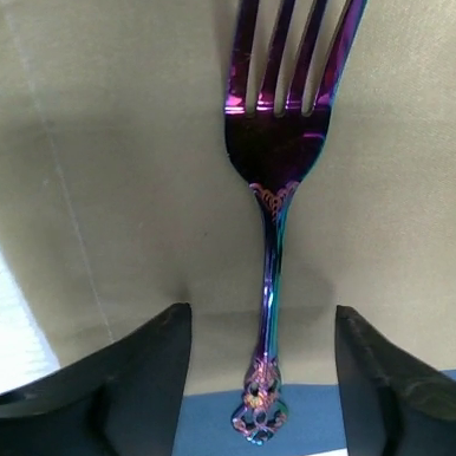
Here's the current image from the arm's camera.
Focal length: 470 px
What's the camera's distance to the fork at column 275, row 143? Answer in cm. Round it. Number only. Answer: 12
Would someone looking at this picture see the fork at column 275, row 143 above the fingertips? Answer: yes
